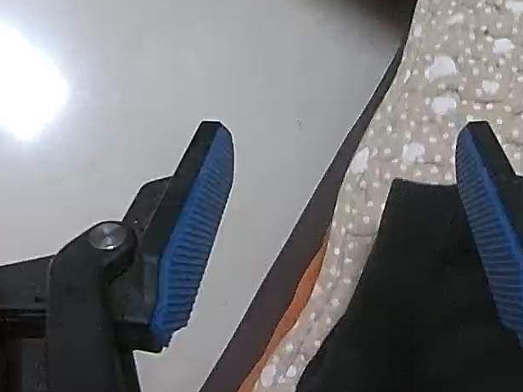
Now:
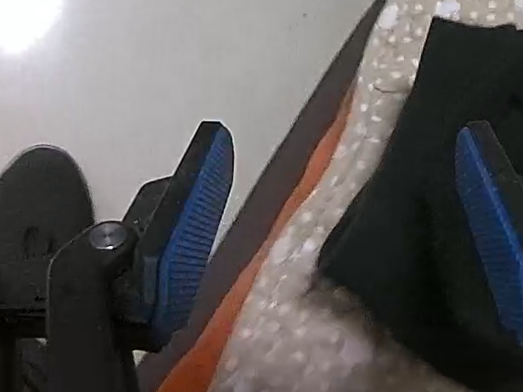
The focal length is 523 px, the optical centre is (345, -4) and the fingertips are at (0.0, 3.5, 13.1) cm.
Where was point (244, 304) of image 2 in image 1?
out of view
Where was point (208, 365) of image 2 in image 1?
out of view
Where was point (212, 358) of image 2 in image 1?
out of view
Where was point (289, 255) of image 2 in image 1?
[276, 380]
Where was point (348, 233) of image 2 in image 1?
[327, 362]
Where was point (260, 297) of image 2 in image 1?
out of view
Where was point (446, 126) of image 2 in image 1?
[403, 274]
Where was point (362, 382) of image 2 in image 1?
out of view
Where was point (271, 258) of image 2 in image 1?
[260, 382]
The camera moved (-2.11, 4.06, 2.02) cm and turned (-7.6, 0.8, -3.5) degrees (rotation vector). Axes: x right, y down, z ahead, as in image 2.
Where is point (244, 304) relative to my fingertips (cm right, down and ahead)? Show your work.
In image 1: out of view, so can't triangulate
Depth ≈ 16.8 cm
Right of the camera ≈ -3.8 cm
Down from the camera ≈ 11.5 cm
Offset = (right, down, depth) - fingertips = (-3.8, 11.5, 16.8) - (0.0, 3.5, 13.1) = (-3.8, 8.0, 3.7) cm
If I closed now, would that point be between the fingertips? no
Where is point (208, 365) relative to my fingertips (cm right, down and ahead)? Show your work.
In image 1: out of view, so can't triangulate
Depth ≈ 16.4 cm
Right of the camera ≈ -5.4 cm
Down from the camera ≈ 14.6 cm
Offset = (right, down, depth) - fingertips = (-5.4, 14.6, 16.4) - (0.0, 3.5, 13.1) = (-5.4, 11.1, 3.3) cm
If I closed now, would that point be between the fingertips? no
